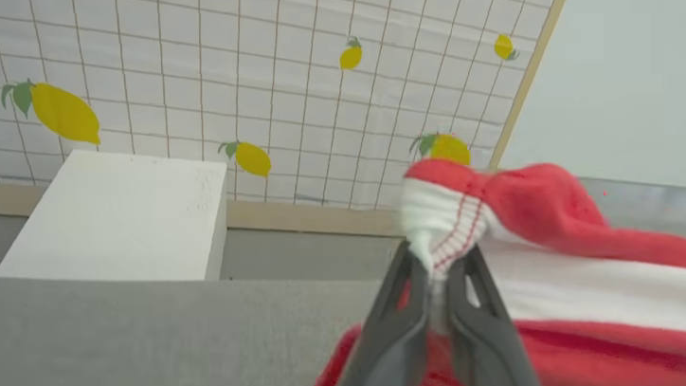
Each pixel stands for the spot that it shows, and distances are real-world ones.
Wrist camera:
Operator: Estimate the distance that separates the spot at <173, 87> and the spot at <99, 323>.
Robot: Best guess: 48.8 cm.
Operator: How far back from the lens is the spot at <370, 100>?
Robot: 73.1 cm from the camera.
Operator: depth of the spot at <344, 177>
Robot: The camera is 81.8 cm from the spot at <344, 177>.
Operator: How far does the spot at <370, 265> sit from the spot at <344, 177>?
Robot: Around 16.8 cm.
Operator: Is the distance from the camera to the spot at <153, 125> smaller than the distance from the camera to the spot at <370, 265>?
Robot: Yes.
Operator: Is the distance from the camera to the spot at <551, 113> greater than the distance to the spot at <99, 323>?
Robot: Yes.
